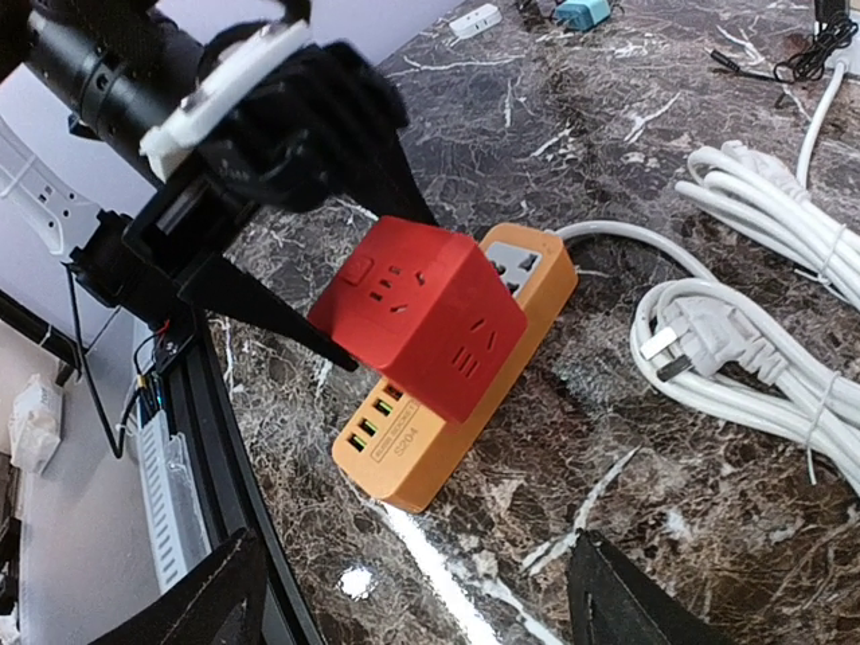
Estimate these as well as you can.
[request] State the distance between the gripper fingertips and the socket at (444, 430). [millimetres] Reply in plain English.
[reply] The socket at (444, 430) is located 110 millimetres from the end effector's fingertips.
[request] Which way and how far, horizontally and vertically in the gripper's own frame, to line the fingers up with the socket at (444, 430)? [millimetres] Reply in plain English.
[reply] Aligning the claw with the socket at (444, 430) in the tool frame takes 11 millimetres to the right and 43 millimetres down.
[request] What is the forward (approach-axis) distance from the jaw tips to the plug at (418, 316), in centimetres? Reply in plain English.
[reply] Looking down the gripper's axis, the fingertips are behind the plug at (418, 316) by 8.2 centimetres.
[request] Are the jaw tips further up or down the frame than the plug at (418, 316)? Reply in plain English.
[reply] The jaw tips are further down in the frame.
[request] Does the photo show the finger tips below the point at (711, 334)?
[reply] Yes.
